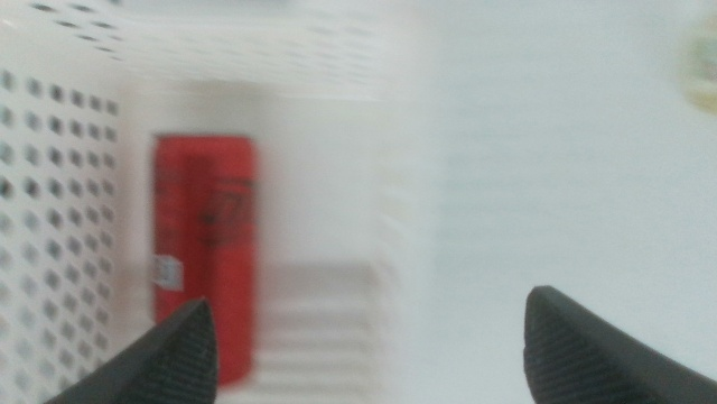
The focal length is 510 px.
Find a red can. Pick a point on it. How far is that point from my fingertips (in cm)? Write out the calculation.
Where the fingertips would meet: at (375, 333), depth ≈ 11.9 cm
Red can: at (203, 163), depth ≈ 25.7 cm
Forward = object depth − fingertip depth = 25.7 − 11.9 = 13.8 cm
Right of the fingertips ≈ -8.2 cm
Down from the fingertips ≈ -5.0 cm
Total distance = √(forward² + right² + down²) = √(13.8² + (-8.2)² + (-5.0)²) = 16.8 cm
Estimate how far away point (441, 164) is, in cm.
32.7
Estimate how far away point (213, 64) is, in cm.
28.2
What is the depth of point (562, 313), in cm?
10.1
